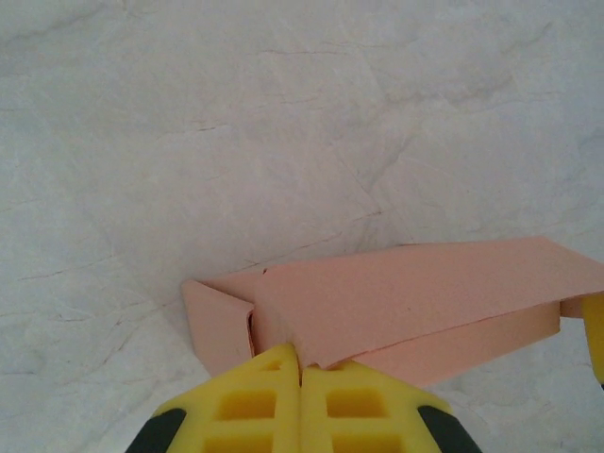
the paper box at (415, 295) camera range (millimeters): 106
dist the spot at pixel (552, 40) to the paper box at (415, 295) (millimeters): 401
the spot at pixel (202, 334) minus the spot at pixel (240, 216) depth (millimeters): -39
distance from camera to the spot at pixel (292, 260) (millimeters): 223
